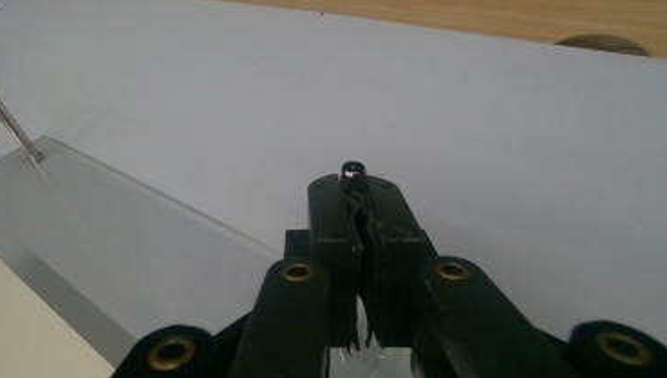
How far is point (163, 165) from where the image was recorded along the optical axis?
0.204 meters

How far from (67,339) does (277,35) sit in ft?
0.656

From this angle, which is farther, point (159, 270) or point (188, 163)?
point (188, 163)

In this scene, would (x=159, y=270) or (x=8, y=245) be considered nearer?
(x=159, y=270)

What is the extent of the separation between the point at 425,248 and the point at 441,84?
5.44 inches

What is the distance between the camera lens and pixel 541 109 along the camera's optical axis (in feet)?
0.569

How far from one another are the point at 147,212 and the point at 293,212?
7.6 cm

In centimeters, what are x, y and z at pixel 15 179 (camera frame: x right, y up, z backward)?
(-19.1, 0.5, -22.5)

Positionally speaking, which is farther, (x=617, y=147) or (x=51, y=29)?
(x=51, y=29)

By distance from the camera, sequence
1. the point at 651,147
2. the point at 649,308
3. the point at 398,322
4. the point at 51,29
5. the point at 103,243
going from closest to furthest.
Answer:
the point at 398,322 < the point at 649,308 < the point at 651,147 < the point at 103,243 < the point at 51,29

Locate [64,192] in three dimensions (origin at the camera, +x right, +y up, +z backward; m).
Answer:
(-0.149, -0.002, -0.209)

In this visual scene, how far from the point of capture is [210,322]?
0.487ft

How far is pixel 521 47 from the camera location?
0.197m

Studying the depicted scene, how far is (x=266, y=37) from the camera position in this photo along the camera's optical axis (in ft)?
0.827

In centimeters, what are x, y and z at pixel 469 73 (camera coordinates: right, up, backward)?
(6.6, 5.7, -19.5)

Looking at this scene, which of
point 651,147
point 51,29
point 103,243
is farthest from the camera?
point 51,29

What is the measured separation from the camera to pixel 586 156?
157 mm

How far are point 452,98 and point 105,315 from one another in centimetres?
18.2

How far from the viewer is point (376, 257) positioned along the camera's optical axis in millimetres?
79

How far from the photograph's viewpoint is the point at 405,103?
0.193m

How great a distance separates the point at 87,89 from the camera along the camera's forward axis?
0.265 meters

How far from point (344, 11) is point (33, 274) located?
24.9 centimetres
